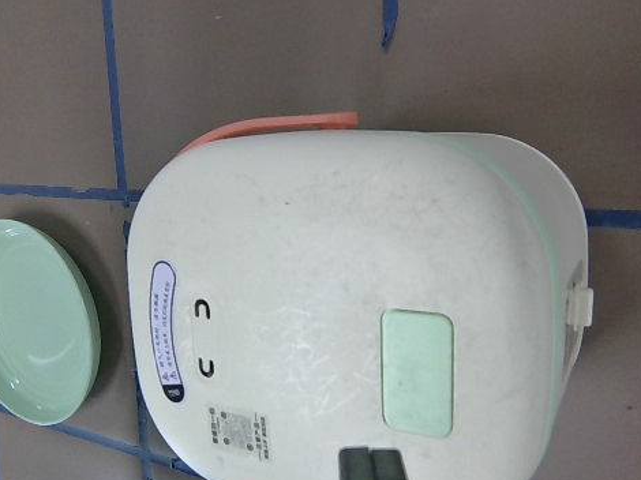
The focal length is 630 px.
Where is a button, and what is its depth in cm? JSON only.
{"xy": [416, 337], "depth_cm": 21.5}
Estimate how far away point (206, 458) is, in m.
0.28
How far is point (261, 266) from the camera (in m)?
0.24
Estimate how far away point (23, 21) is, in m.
0.55
